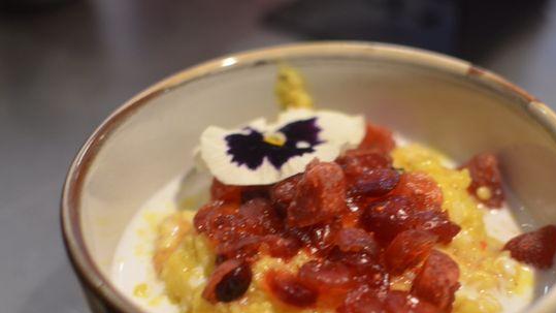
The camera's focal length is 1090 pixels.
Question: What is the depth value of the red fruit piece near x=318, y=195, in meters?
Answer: 0.259 m.

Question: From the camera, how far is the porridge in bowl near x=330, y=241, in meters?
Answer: 0.261 m.

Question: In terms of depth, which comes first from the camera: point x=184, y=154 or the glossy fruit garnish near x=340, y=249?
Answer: The glossy fruit garnish near x=340, y=249.

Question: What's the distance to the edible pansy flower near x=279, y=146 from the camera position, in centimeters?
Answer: 29.3 cm.

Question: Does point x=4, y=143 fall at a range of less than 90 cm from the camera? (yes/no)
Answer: Yes.

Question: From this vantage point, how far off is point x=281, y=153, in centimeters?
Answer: 29.0 cm.

